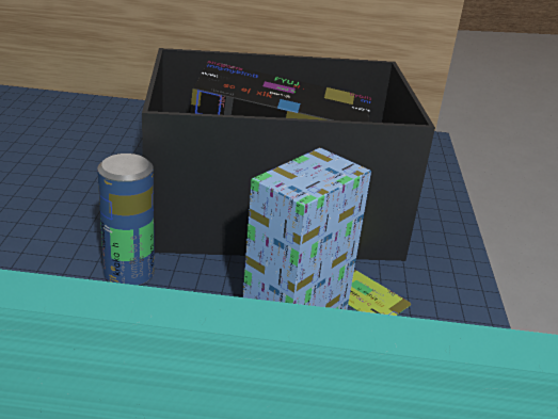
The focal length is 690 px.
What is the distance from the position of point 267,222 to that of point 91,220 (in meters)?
0.309

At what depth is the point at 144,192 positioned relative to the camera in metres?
0.667

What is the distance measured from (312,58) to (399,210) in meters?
0.237

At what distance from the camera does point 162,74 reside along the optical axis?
34.19 inches

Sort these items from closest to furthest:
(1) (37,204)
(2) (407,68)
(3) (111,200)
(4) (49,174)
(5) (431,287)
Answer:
1. (3) (111,200)
2. (5) (431,287)
3. (1) (37,204)
4. (4) (49,174)
5. (2) (407,68)

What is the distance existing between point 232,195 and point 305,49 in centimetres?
57.6

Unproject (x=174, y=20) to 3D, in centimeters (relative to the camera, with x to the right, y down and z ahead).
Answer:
(-18.7, -33.8, 123.3)

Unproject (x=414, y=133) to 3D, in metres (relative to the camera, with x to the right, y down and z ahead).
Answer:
(0.141, -0.079, 0.719)

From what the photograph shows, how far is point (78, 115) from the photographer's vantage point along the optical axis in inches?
42.06

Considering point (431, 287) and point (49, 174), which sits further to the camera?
point (49, 174)

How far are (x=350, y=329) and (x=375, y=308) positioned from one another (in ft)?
1.633

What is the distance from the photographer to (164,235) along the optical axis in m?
0.765

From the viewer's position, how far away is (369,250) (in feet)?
2.602

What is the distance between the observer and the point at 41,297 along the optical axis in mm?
236

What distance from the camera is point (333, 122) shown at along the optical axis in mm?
707

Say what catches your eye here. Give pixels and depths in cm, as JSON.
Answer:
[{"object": "box", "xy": [305, 230], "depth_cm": 57.9}, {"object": "can", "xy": [127, 219], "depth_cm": 67.1}]

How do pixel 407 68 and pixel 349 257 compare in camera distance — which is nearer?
pixel 349 257

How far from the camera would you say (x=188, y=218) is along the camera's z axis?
75.5 cm
